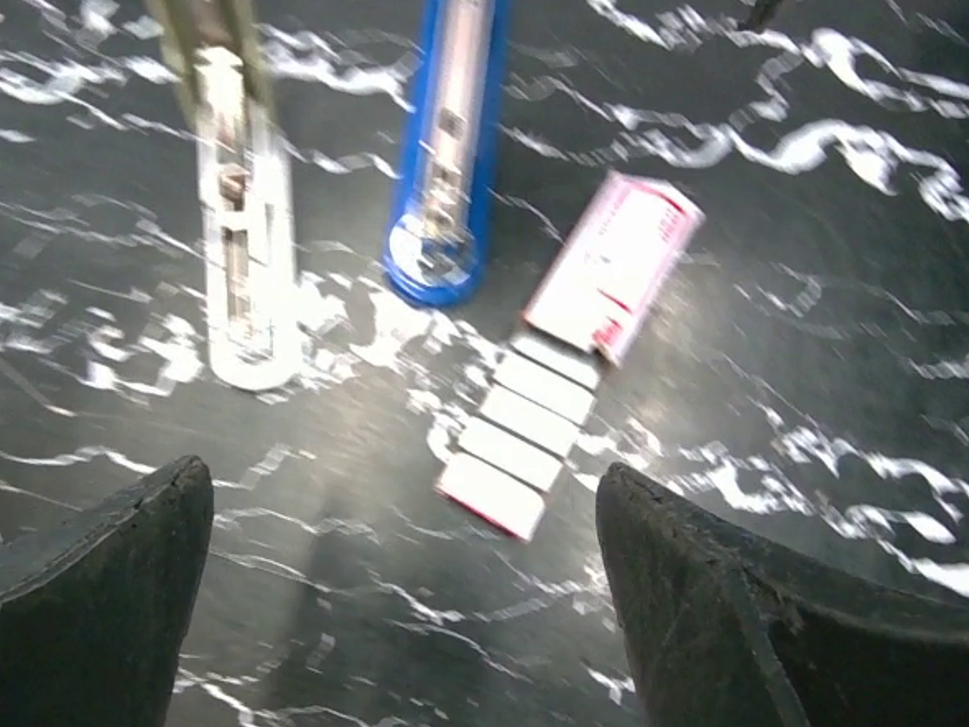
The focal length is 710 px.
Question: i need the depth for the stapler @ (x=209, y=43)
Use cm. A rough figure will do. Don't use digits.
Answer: Twenty-three centimetres

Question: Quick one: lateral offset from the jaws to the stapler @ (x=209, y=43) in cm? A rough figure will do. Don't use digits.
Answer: Left by six centimetres

